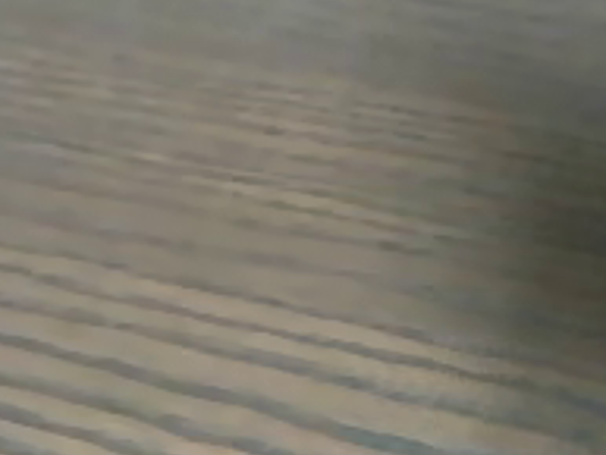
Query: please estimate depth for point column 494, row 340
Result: 23.9 cm
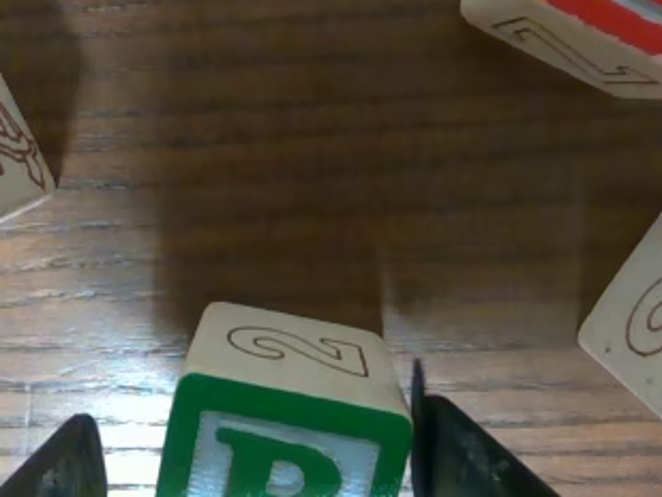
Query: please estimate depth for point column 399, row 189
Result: 11.3 cm
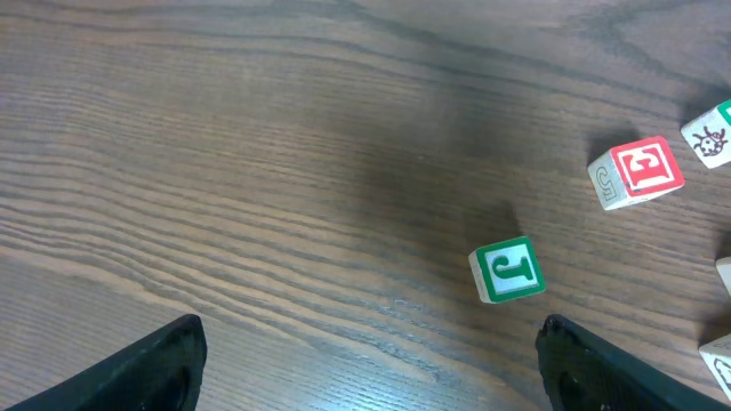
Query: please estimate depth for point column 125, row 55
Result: 30.1 cm
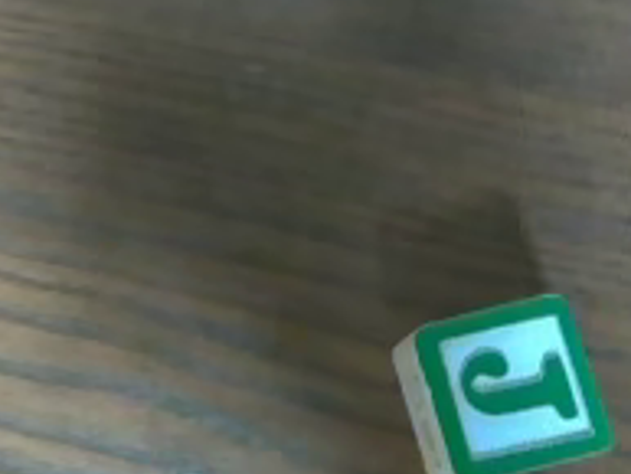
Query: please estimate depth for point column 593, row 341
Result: 24.2 cm
